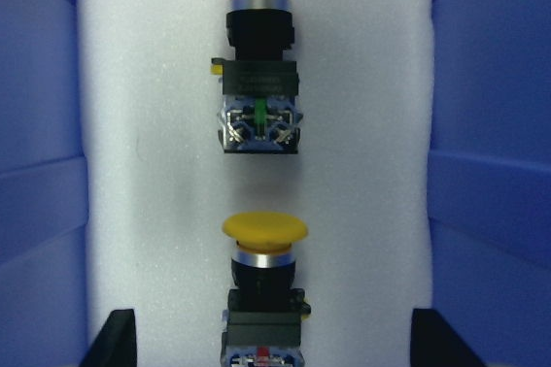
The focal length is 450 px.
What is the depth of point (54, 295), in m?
0.19
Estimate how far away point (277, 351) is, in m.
0.20
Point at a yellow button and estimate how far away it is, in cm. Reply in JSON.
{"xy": [260, 231], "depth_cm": 19.4}
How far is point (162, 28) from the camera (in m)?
0.22
